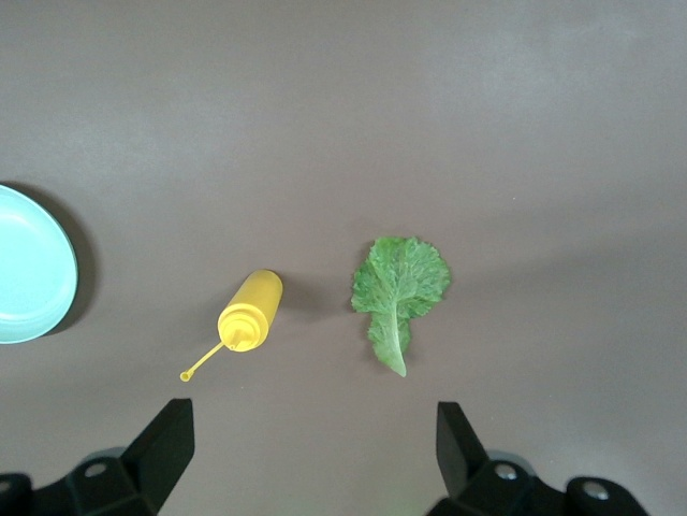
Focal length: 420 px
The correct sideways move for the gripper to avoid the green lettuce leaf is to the left.
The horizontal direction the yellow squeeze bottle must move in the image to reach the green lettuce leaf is right.
